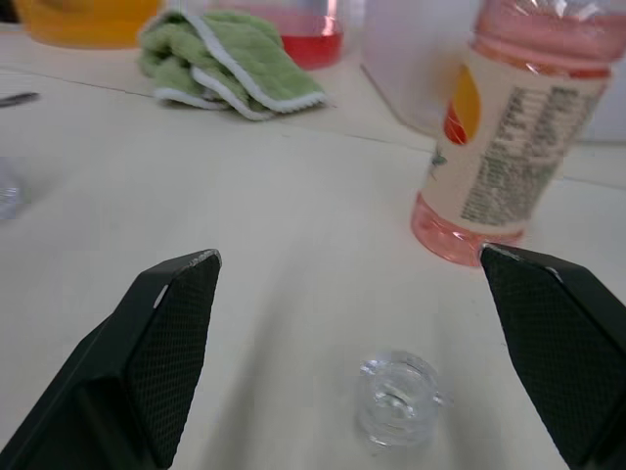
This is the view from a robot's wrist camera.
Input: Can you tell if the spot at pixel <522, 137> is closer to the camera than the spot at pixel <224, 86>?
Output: yep
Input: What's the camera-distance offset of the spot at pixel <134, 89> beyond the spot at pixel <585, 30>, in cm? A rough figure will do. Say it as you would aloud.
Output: twenty-two centimetres
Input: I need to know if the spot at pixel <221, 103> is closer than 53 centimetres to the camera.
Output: yep
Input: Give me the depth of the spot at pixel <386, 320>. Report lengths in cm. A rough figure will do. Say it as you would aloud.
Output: eighteen centimetres
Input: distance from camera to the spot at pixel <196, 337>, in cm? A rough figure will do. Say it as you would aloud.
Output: eight centimetres
